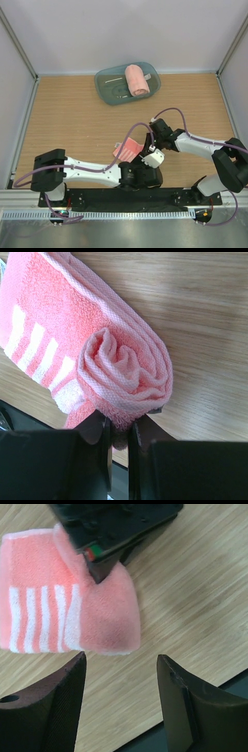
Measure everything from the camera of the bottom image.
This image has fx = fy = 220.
<question>How far past the fingertips, in the pointing direction, is the towel @ (66, 609) in cm? Use a full sentence.</question>
<answer>The forward offset of the towel @ (66, 609) from the gripper's fingertips along the gripper's axis is 7.4 cm.</answer>
<question>With respect to the gripper, is the towel @ (66, 609) located on the left or on the right? Tell me briefly.</question>
<answer>The towel @ (66, 609) is positioned to the gripper's left.</answer>
